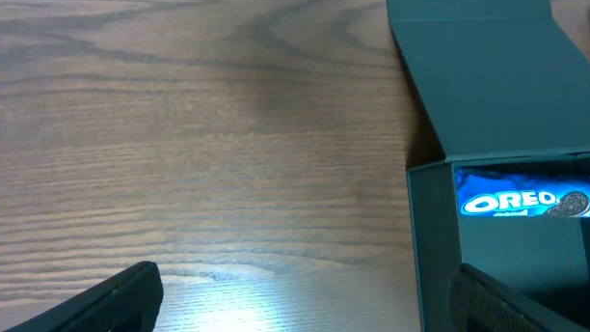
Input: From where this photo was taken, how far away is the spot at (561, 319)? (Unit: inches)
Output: 2.3
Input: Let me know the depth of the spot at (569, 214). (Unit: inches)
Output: 11.7
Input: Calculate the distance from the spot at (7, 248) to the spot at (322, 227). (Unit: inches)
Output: 11.8
